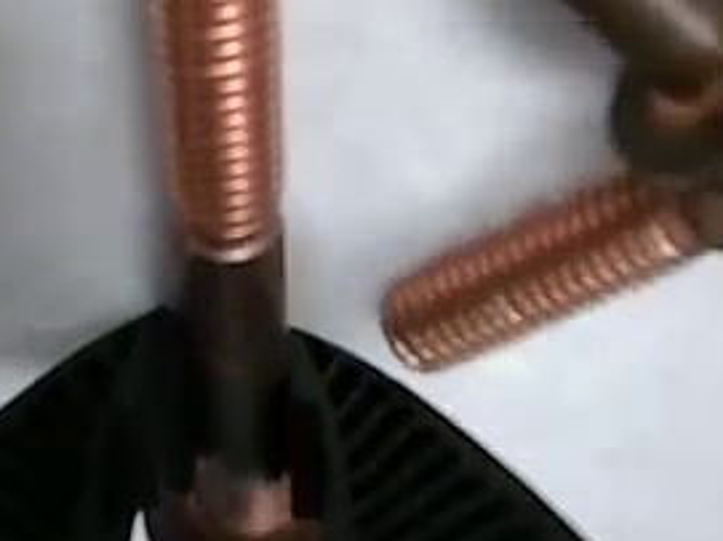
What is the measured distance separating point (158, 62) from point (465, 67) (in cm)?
2.6

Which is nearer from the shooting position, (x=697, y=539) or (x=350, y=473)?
(x=350, y=473)

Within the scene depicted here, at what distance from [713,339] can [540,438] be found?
0.022 meters

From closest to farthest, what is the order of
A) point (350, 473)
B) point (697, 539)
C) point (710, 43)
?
point (710, 43) → point (350, 473) → point (697, 539)

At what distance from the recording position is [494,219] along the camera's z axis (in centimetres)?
11.2

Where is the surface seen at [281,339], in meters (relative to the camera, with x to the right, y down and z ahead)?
(-0.007, 0.006, 0.112)

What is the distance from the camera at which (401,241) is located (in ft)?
0.374

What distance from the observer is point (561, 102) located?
10.4 centimetres

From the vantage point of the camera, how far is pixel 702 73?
8.5 cm

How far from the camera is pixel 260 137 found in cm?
9.6

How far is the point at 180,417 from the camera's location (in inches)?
4.70

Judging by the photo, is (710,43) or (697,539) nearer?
(710,43)

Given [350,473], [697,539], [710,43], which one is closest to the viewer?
[710,43]

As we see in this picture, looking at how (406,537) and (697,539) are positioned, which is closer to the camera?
(406,537)

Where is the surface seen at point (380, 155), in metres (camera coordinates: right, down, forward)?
(0.002, -0.010, 0.107)

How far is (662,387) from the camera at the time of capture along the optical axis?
5.14 inches

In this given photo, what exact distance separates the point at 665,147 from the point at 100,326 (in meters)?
0.059

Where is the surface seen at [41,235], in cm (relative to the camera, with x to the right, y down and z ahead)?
(-3.0, -0.3, 11.1)

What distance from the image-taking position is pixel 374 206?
111 millimetres

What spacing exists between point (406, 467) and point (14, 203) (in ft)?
0.139

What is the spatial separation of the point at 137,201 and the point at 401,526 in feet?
0.121

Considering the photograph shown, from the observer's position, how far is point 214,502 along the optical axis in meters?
0.124
